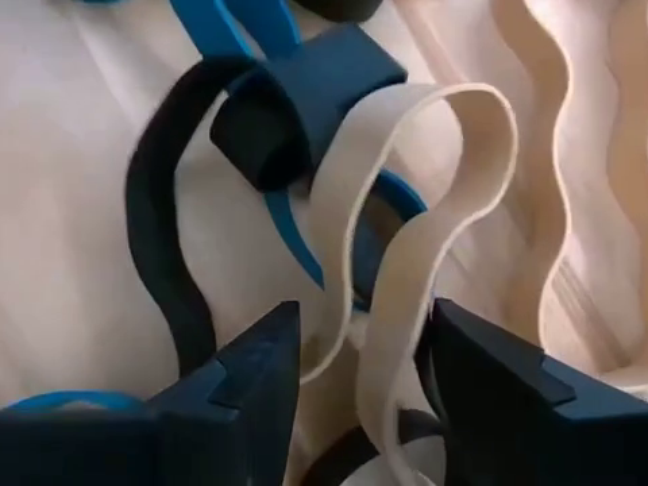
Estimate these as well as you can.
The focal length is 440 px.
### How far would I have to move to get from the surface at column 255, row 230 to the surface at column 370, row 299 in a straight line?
0.037m.

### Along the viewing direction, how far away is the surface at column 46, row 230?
0.115m.

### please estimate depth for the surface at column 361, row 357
0.111m.

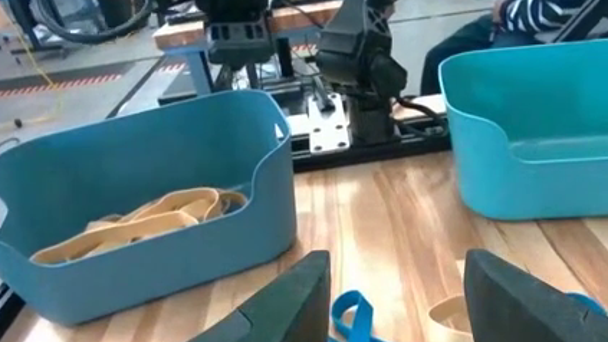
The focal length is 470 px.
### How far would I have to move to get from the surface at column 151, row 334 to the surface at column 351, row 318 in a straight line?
0.169m.

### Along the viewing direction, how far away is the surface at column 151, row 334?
0.401m.

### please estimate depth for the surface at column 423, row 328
0.347m.

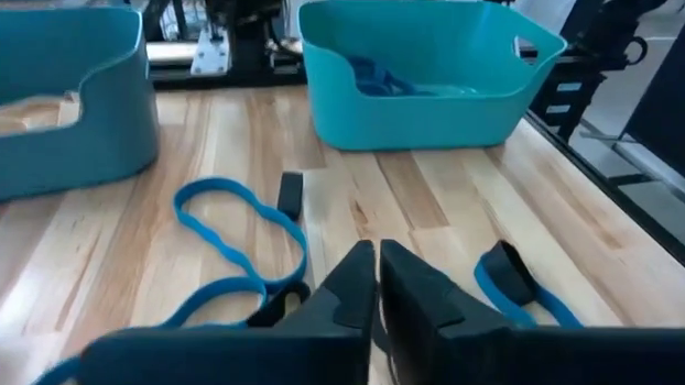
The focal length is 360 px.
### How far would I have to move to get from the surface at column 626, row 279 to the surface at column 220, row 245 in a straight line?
0.336m.

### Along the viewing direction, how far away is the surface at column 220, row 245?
0.292m.

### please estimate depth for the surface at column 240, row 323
0.237m.

